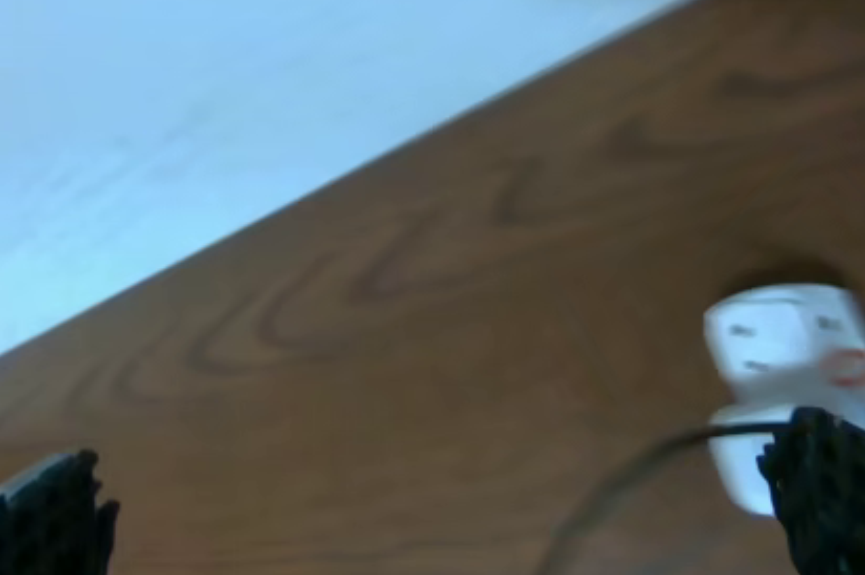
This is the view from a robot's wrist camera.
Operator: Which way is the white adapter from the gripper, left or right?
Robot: Right.
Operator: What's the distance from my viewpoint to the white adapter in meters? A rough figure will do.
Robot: 0.34 m.
